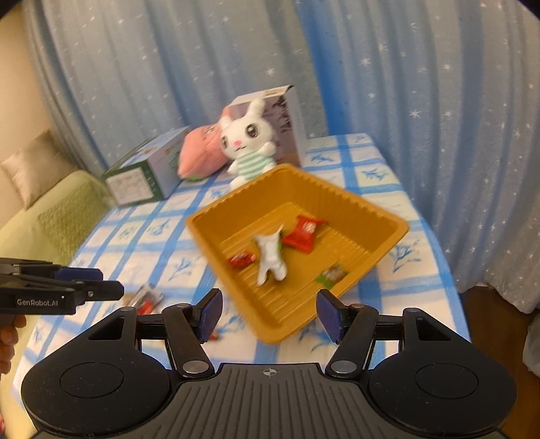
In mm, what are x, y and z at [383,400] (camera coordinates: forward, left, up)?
(42, -25, -37)

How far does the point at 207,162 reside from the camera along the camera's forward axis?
616 mm

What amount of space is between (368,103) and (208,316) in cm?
72.5

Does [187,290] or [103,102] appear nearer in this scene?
[187,290]

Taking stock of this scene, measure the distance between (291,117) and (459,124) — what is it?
1.480ft

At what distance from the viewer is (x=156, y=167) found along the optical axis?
59.6 cm

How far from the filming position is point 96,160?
1239 millimetres

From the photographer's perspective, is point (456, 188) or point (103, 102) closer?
point (456, 188)

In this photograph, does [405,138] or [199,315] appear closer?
[199,315]

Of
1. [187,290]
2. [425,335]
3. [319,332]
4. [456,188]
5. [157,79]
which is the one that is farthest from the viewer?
[157,79]

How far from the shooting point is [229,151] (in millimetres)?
518

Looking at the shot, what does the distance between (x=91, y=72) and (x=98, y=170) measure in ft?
2.091

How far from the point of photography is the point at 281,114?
0.505m

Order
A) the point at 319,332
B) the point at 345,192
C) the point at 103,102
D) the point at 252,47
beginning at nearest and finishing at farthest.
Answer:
the point at 319,332, the point at 345,192, the point at 252,47, the point at 103,102

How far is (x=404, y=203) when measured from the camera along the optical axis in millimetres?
393

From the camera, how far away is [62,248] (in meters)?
1.018

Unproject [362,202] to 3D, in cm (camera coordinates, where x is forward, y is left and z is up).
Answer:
(32.2, -12.6, 4.3)

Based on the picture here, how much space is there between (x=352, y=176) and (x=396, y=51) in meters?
0.375

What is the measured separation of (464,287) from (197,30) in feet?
4.813

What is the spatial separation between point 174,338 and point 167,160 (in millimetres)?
670

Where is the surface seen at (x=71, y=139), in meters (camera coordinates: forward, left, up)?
(1.143, 1.243, 0.592)

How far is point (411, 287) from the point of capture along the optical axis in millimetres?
278

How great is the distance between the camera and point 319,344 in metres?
0.262
